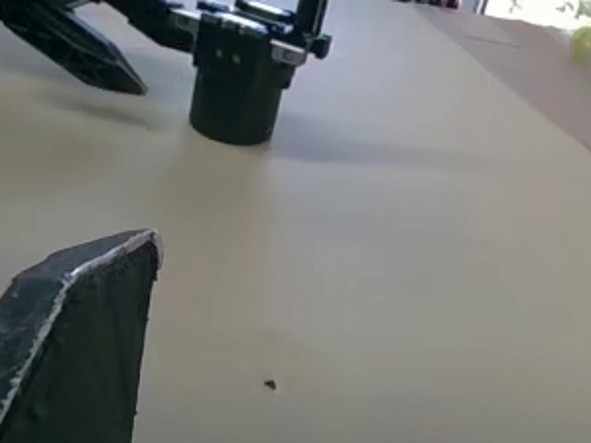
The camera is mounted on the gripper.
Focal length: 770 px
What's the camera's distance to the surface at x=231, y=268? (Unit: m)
about 0.319 meters

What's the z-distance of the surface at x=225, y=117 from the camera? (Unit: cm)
about 40.8 centimeters

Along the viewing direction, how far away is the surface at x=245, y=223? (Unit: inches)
about 13.9 inches

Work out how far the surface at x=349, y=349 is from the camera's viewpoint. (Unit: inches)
about 11.4 inches

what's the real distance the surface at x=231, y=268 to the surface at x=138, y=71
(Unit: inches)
about 7.5 inches

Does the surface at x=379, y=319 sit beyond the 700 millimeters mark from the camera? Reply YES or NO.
NO

